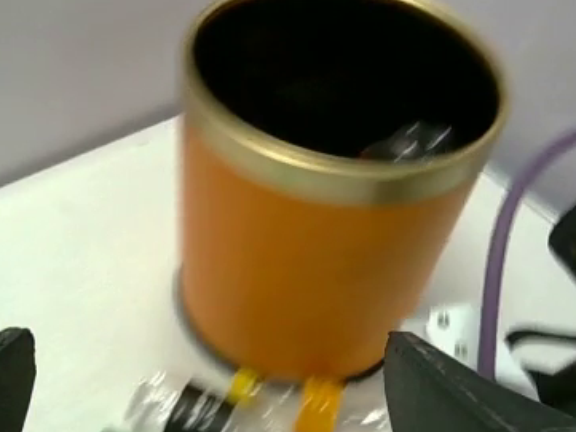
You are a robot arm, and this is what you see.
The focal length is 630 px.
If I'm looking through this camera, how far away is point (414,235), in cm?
around 42.1 cm
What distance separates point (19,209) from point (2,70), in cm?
around 14.4 cm
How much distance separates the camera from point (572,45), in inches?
around 28.1 in
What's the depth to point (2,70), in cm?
around 59.8 cm
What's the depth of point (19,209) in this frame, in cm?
around 64.9 cm
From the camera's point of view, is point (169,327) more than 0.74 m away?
no
